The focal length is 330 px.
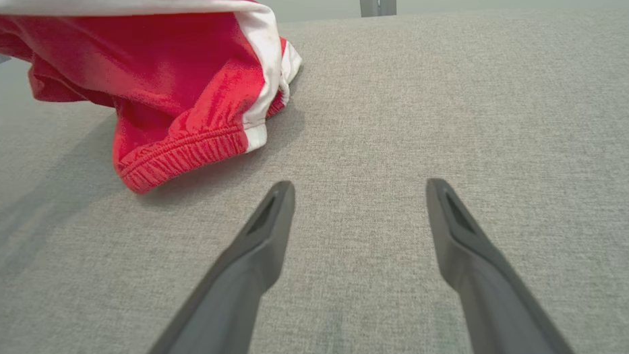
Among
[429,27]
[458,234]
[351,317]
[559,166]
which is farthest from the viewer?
[429,27]

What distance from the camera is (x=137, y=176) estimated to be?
7.78 inches

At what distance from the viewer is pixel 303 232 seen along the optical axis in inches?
7.04

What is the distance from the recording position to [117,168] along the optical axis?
20.3 cm

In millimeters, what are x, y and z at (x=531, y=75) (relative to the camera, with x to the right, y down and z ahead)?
(165, -77, 235)

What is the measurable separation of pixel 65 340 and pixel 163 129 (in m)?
0.121

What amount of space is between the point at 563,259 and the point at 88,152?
1.036ft

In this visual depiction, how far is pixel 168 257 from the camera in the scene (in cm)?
18.8

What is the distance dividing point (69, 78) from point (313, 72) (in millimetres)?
170

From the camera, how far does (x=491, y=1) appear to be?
0.593 meters

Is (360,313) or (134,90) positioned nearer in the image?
(360,313)

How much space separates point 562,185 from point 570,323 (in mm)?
74

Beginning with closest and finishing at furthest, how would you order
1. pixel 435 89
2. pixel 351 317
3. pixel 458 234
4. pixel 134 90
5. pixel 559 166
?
1. pixel 458 234
2. pixel 351 317
3. pixel 559 166
4. pixel 134 90
5. pixel 435 89

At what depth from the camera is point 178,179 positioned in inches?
8.83

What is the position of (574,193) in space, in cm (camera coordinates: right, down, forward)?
(13.8, 0.9, 16.3)

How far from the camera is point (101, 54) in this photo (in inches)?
7.69

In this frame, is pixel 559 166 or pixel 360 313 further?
pixel 559 166

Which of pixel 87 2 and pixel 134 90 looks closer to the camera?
pixel 87 2

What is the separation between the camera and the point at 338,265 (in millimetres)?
164

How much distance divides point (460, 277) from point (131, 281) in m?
0.170

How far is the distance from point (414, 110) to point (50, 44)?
220 mm

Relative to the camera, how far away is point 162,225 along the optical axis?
0.202m

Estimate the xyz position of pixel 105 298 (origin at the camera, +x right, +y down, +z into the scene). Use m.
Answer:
(-0.107, 0.062, 0.182)
